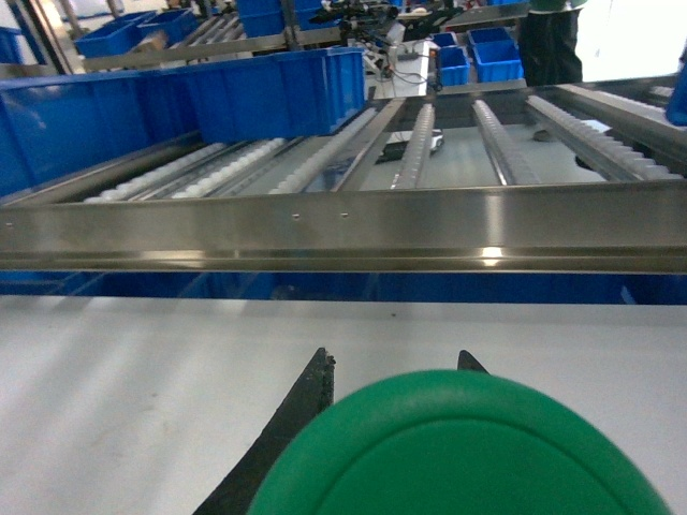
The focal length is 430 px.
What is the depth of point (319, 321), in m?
0.56
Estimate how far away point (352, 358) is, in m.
0.50
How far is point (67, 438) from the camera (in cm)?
45.8
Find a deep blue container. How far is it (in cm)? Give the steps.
Location: (292, 93)
Endpoints: (264, 57), (271, 136)
Apparent size = √((271 - 264)² + (136 - 57)²) = 79 px
Real size ≈ 16.6 cm
Distance = focal length × real size / apparent size = 430 × 16.6 / 79 = 90.4 cm
